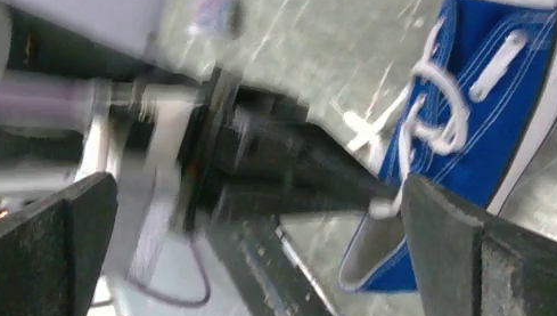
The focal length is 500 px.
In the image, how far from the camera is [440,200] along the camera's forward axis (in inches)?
4.55

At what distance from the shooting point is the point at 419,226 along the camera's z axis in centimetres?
13.0

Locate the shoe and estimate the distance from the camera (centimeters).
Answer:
(497,92), 27.4 centimeters

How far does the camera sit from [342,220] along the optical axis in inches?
17.71

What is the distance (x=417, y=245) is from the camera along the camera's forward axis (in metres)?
0.13

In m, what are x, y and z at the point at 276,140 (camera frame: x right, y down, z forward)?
(-0.001, -0.008, 0.222)

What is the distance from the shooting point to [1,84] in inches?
7.66

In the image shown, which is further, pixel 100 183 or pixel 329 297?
pixel 329 297

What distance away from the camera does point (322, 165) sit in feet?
0.79

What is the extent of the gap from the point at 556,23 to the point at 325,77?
231 mm

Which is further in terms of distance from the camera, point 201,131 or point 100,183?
point 201,131

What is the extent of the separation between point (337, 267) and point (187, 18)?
1.447 feet

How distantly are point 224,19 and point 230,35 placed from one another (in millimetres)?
34

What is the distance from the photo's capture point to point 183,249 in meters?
0.73

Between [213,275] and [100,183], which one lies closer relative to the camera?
[100,183]

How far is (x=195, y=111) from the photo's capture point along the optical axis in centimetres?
21.1

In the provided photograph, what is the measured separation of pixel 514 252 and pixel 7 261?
89 mm

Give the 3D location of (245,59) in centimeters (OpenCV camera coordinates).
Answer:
(-4.0, -11.7, 58.3)
